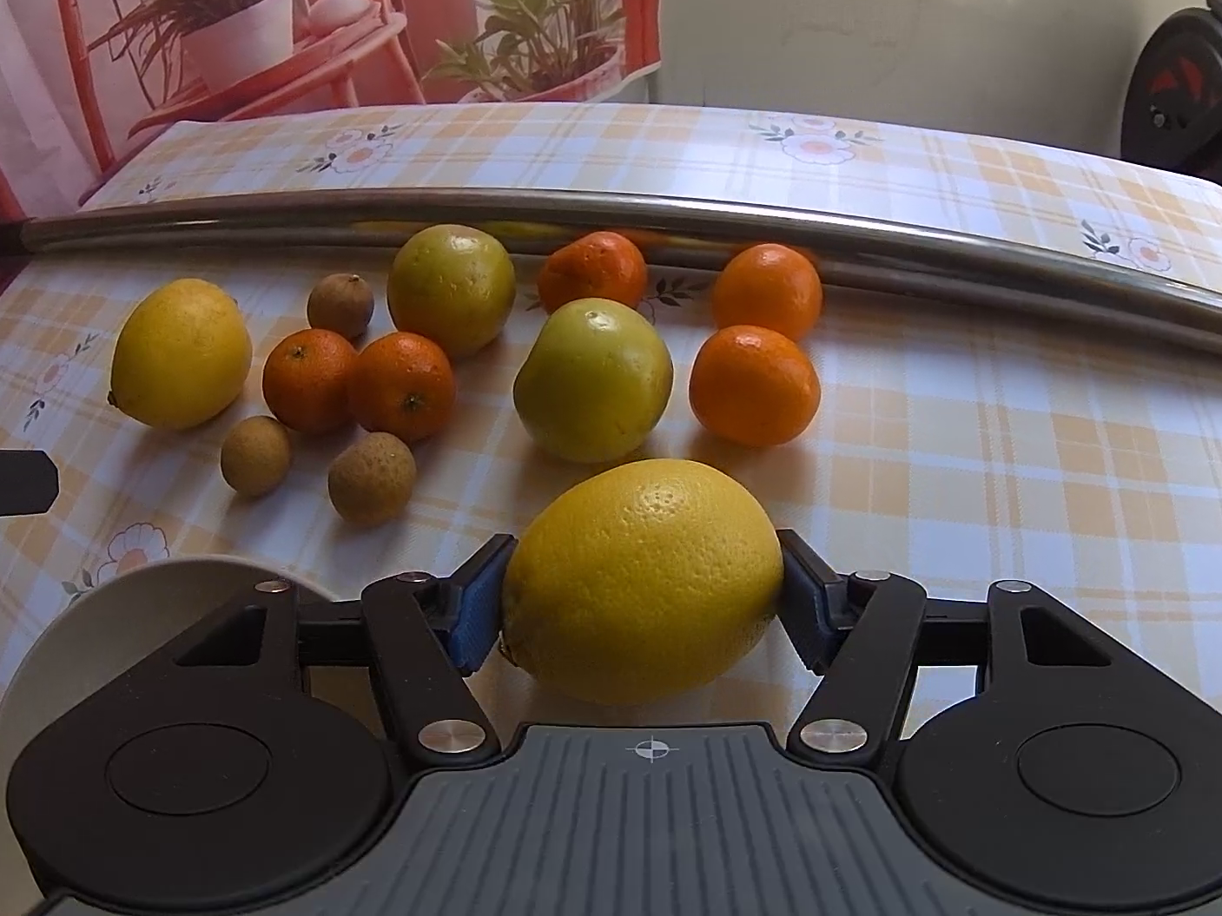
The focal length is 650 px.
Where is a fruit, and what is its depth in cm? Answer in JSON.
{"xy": [642, 581], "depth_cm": 10.8}
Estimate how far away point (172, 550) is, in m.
0.18
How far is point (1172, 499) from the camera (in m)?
0.17
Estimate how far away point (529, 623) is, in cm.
11.0
